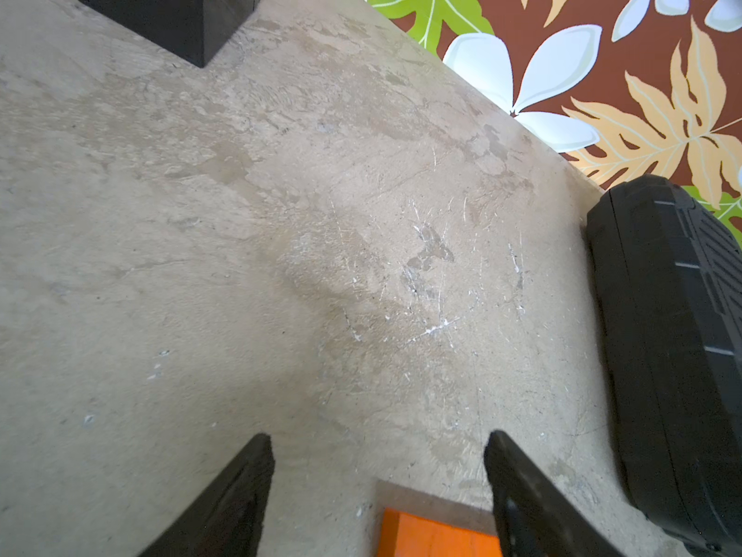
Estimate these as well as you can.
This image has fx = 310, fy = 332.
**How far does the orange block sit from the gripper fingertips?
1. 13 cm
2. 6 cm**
2

